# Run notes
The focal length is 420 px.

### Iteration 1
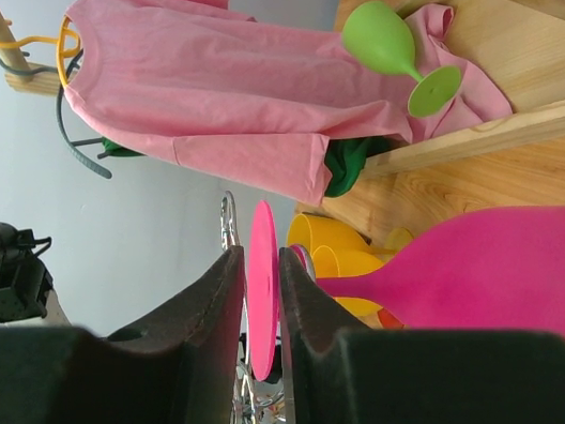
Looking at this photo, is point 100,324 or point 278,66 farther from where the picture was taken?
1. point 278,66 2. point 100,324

2. point 100,324


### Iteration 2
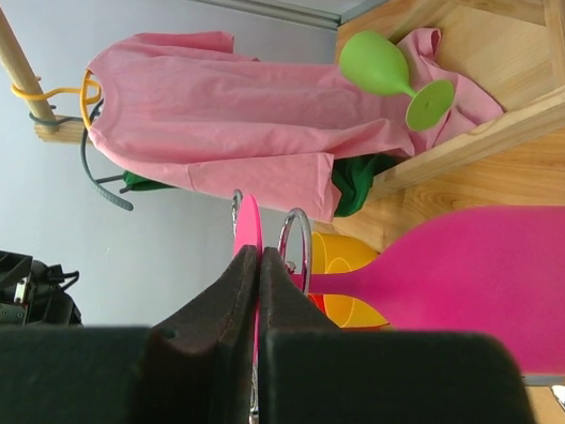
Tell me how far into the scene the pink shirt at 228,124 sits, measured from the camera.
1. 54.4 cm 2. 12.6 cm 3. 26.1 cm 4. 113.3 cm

1. 54.4 cm

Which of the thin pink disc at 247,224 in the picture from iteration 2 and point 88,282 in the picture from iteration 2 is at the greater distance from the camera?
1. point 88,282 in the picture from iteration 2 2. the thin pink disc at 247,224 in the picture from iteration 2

1. point 88,282 in the picture from iteration 2

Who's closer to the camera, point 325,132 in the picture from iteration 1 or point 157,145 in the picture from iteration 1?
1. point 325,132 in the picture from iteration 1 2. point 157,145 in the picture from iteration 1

2. point 157,145 in the picture from iteration 1

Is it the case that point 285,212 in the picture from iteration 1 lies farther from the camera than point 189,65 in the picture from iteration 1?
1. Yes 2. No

1. Yes

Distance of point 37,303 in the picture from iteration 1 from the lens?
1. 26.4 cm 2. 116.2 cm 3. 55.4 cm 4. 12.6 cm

3. 55.4 cm

